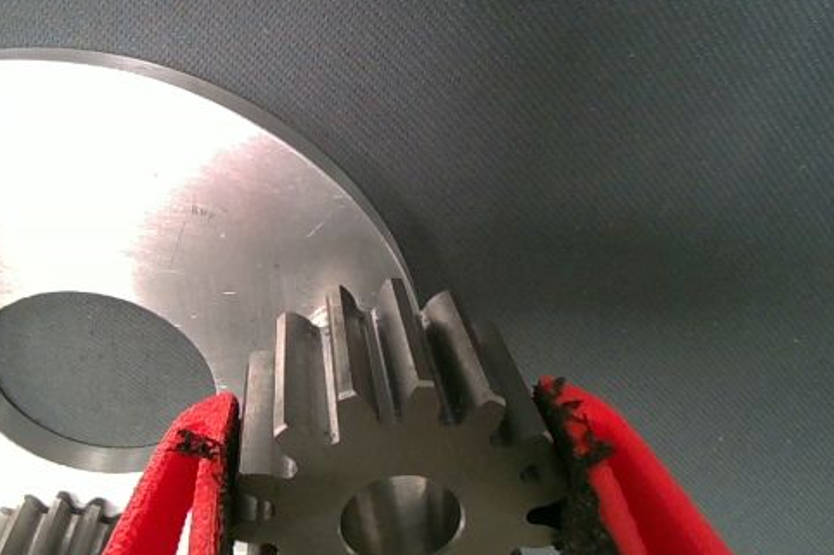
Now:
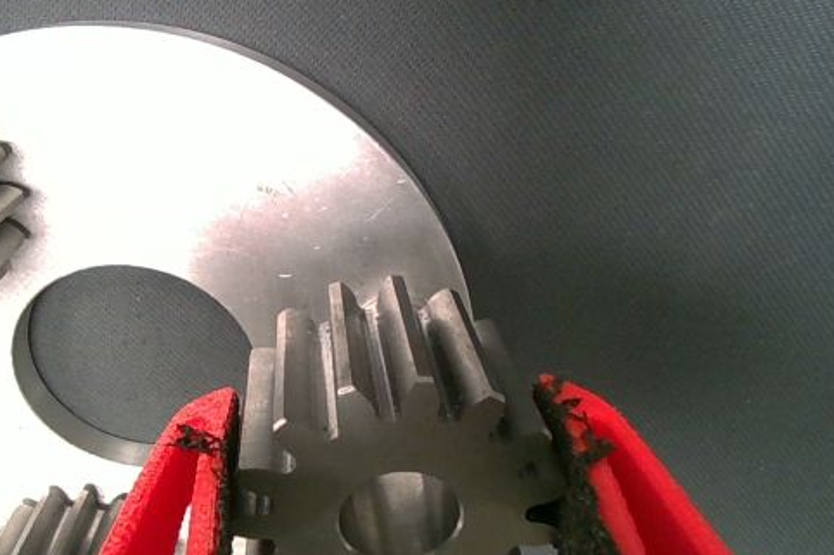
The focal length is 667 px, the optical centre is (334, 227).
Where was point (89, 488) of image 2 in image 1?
[62, 495]
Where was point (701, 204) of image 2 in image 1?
[649, 197]
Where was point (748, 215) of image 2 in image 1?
[697, 204]
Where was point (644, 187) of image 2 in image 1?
[589, 183]
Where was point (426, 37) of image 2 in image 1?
[354, 46]
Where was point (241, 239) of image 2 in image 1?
[181, 259]
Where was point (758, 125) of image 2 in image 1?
[704, 115]
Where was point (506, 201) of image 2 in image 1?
[448, 205]
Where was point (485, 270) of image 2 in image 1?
[432, 273]
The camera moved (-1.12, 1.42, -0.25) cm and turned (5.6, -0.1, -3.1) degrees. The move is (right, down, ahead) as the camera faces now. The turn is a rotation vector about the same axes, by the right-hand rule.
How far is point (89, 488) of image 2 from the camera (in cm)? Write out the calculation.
Match in image 1: (62, 495)
Lens distortion: small
Without the rotation = (62, 495) rotated by (-5.6, 0.1, 3.1) degrees = (35, 558)
Shift in y = 558 - 488 = 70 px
Pixels from centre = 558 - 227 = 331 px
Depth = (focal length × move down - pixels from centre × move ahead) / shift = (667 × 1.42 - 331 × (-0.25)) / 70 = (947.14 - (-82.75)) / 70 = 1029.89 / 70 = 14.7 cm
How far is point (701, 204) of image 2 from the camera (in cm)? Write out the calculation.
Match in image 1: (649, 197)
Lens distortion: small
Without the rotation = (649, 197) rotated by (-5.6, 0.1, 3.1) degrees = (650, 279)
Shift in y = 279 - 204 = 75 px
Pixels from centre = 279 - 227 = 52 px
Depth = (focal length × move down - pixels from centre × move ahead) / shift = (667 × 1.42 - 52 × (-0.25)) / 75 = (947.14 - (-13)) / 75 = 960.14 / 75 = 12.8 cm
